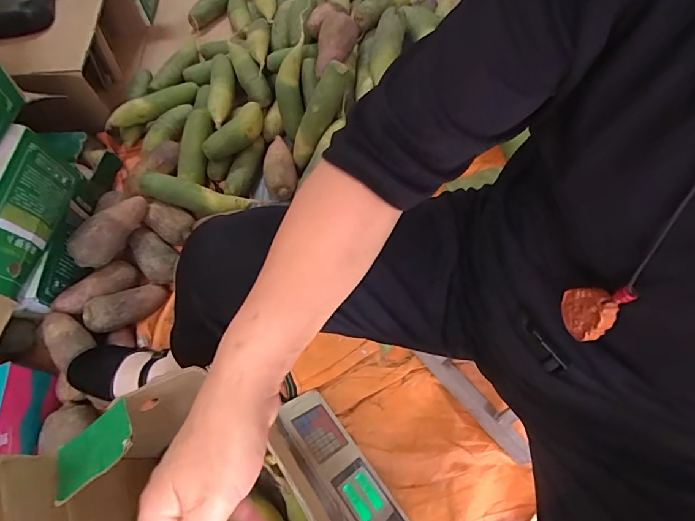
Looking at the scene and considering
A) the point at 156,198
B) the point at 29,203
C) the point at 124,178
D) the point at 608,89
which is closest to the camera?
the point at 608,89

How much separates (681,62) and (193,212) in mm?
800

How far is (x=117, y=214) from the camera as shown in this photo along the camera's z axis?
76.9 centimetres

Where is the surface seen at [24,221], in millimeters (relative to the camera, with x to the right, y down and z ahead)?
(-511, -62, 642)

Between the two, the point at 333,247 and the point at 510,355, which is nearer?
the point at 333,247

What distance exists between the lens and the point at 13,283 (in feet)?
2.044

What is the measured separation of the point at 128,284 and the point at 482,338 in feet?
2.233

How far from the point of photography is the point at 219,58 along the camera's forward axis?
0.991 metres

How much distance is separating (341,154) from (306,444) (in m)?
0.488

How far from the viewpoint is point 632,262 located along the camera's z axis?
224 mm

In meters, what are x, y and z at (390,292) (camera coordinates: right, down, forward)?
(0.046, 0.034, 0.432)

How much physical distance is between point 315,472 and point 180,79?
3.146 feet

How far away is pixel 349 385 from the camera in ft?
2.357

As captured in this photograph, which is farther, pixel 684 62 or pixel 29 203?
pixel 29 203

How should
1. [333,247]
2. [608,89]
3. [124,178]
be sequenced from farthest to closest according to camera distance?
[124,178] > [333,247] > [608,89]

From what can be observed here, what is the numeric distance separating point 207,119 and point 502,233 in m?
0.753

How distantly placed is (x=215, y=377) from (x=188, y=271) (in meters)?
0.187

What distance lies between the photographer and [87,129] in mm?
973

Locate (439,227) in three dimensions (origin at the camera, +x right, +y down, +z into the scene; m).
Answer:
(0.099, -0.036, 0.434)

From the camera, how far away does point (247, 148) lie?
2.906 feet

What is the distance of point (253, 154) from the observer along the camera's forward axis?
0.895 metres

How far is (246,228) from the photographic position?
0.408 m

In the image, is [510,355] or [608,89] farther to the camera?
[510,355]
